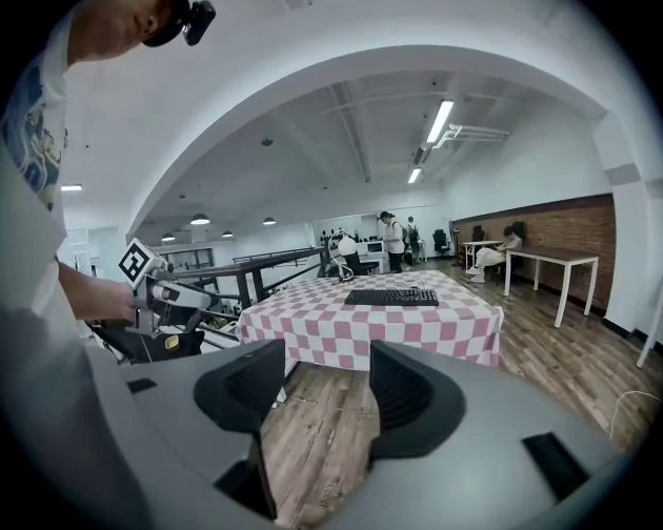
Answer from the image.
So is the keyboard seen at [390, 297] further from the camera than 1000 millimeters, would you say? no
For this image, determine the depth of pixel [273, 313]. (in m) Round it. about 0.77 meters
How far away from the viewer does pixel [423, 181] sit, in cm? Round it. about 537 centimeters
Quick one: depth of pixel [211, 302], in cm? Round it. about 25 centimeters
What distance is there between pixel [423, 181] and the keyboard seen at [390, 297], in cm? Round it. about 672 centimeters
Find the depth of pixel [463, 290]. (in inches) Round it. about 27 inches
